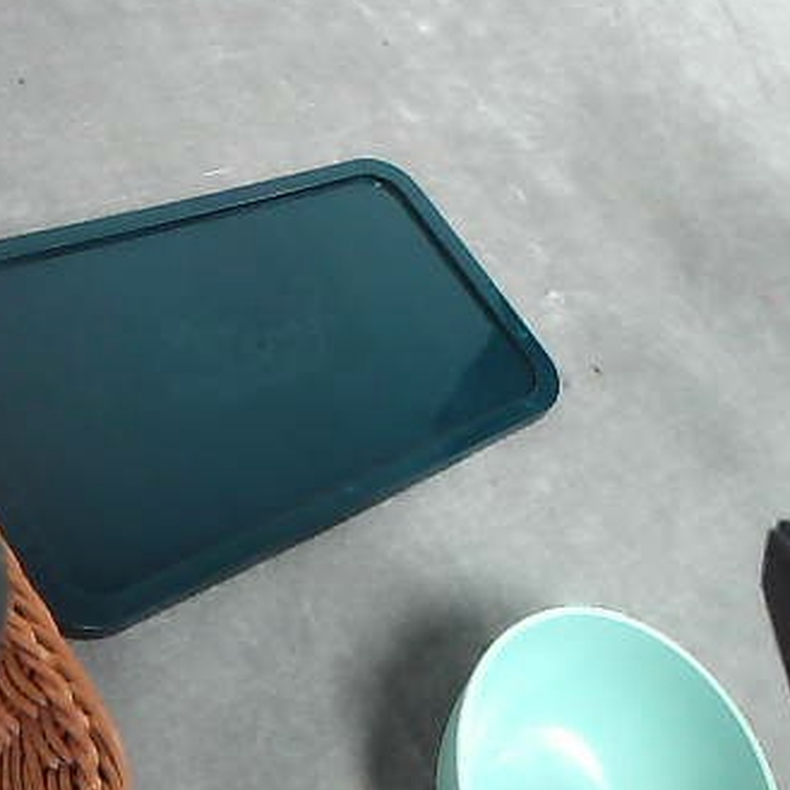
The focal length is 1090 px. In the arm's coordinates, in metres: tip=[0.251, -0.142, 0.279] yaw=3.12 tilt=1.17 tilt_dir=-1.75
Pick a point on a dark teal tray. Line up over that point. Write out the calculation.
Dark teal tray: pixel (171, 390)
Spot straight below the gripper: below the image
Offset right in the image ≈ -0.006 m
Offset up in the image ≈ 0.218 m
Image right, in the arm's axes = (cos(yaw), sin(yaw)) = (cos(3.12), sin(3.12)) = (-1.000, 0.022)
Image up, in the arm's axes = (-sin(yaw), cos(yaw)) = (-0.022, -1.000)
Move = offset right × image right + offset up × image up = -0.006 × (-1.000, 0.022) + 0.218 × (-0.022, -1.000) = (0.001, -0.218) m
Target = tip + move = (0.251, -0.142) + (0.001, -0.218) = (0.252, -0.360) m
Length of the move = √(0.001² + (-0.218)²) = 0.218 m
Lined up before moving (within 0.02 m)? 0.218 ≥ 0.02, so no
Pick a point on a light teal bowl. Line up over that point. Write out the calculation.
Light teal bowl: pixel (599, 752)
Spot straight below the gripper: below the image
Offset right in the image ≈ 0.177 m
Offset up in the image ≈ 0.106 m
Image right, in the arm's axes = (cos(yaw), sin(yaw)) = (cos(3.12), sin(3.12)) = (-1.000, 0.022)
Image up, in the arm's axes = (-sin(yaw), cos(yaw)) = (-0.022, -1.000)
Move = offset right × image right + offset up × image up = 0.177 × (-1.000, 0.022) + 0.106 × (-0.022, -1.000) = (-0.179, -0.102) m
Target = tip + move = (0.251, -0.142) + (-0.179, -0.102) = (0.072, -0.244) m
Length of the move = √((-0.179)² + (-0.102)²) = 0.206 m
Lined up before moving (within 0.02 m)? 0.206 ≥ 0.02, so no
